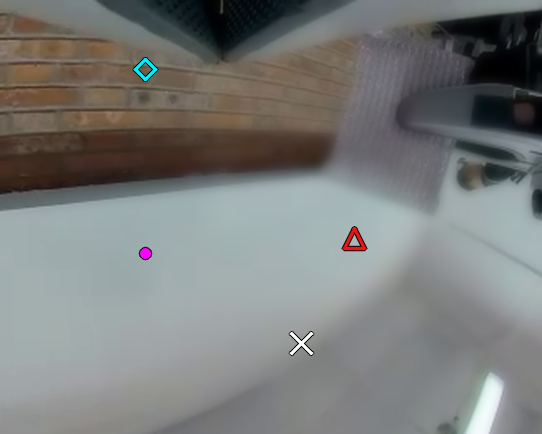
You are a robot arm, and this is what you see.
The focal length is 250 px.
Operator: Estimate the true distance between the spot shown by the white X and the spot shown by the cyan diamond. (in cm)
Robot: approximately 198 cm
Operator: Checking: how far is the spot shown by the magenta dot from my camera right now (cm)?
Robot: approximately 64 cm
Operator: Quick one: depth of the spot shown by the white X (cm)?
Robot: approximately 186 cm
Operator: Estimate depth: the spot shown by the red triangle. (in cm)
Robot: approximately 149 cm
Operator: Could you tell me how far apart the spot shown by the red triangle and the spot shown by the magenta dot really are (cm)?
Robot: approximately 120 cm
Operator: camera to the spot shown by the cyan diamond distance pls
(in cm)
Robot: approximately 53 cm
